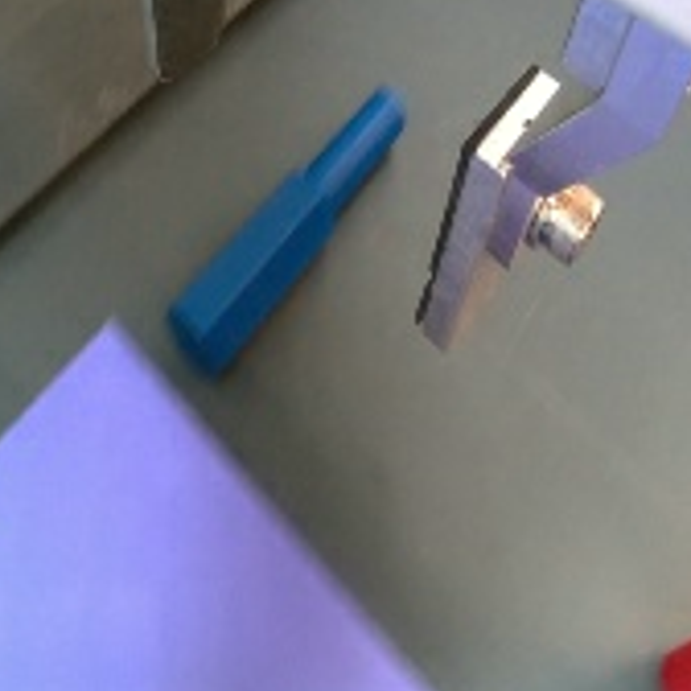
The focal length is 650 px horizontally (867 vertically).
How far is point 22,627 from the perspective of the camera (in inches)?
4.34

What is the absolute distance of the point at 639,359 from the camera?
0.22 meters

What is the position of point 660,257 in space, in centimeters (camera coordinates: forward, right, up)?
(23.3, 10.7, 2.3)

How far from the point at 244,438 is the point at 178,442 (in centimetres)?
6.2

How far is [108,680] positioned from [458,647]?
0.10 m

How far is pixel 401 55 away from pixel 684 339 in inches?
5.04

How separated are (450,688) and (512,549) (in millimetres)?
34

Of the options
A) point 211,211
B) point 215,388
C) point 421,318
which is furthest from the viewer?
point 211,211

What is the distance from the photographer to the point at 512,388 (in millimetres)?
206

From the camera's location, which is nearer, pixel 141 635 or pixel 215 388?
pixel 141 635

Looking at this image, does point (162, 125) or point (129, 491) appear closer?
point (129, 491)

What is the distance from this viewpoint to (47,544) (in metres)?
0.12

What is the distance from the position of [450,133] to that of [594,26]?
14.7cm

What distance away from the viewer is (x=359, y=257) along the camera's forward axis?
0.22 m

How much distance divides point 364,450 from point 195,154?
4.06 inches

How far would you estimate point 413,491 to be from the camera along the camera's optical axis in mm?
189

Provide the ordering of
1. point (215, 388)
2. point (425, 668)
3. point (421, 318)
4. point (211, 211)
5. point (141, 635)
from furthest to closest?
1. point (211, 211)
2. point (215, 388)
3. point (425, 668)
4. point (421, 318)
5. point (141, 635)

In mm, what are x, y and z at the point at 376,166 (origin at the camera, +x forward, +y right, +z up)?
(236, 11, 49)

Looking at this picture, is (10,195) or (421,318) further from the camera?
(10,195)

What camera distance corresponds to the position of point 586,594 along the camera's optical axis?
7.23 inches

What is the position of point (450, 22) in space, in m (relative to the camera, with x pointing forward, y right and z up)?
(0.272, 0.044, 0.102)

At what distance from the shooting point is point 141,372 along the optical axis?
0.434 ft

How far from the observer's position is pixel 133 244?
0.691 feet
